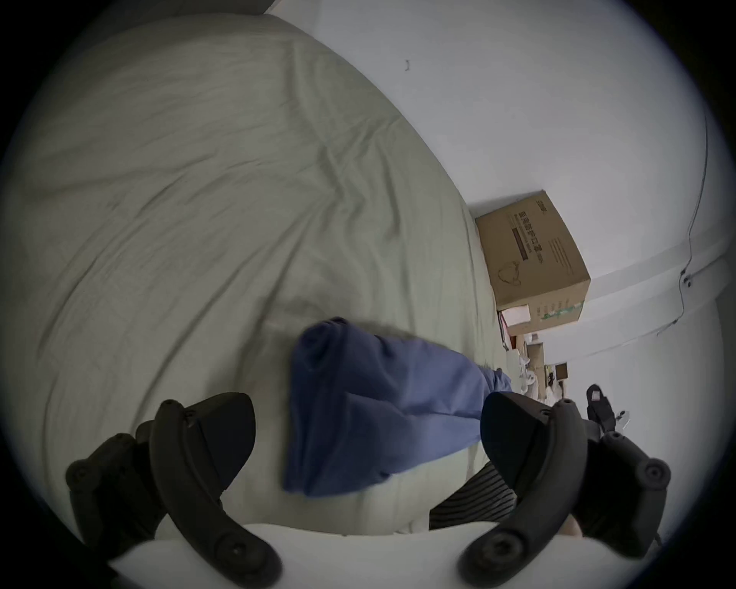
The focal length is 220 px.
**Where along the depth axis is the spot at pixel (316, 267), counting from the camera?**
roughly 17.6 cm

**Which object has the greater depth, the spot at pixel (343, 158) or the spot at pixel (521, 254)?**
the spot at pixel (521, 254)

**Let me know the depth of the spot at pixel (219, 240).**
roughly 11.9 cm

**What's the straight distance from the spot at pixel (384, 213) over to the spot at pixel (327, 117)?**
roughly 18.2 cm

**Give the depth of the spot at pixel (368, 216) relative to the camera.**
roughly 25.9 cm

